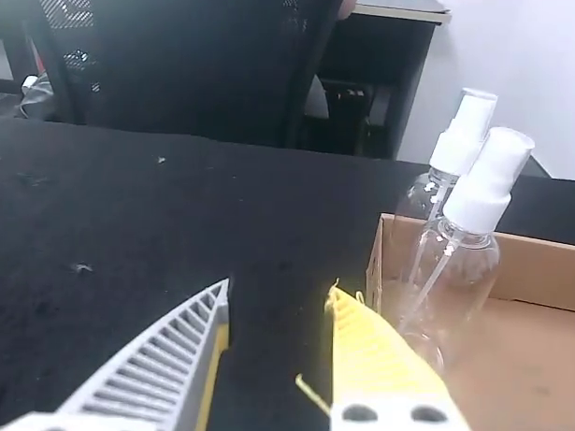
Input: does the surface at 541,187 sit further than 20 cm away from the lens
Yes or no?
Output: Yes
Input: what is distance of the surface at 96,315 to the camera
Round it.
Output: About 25 cm.
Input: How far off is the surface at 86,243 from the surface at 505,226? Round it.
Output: It's about 34 cm.
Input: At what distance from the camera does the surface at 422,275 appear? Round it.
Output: The camera is 22 cm from the surface at 422,275.
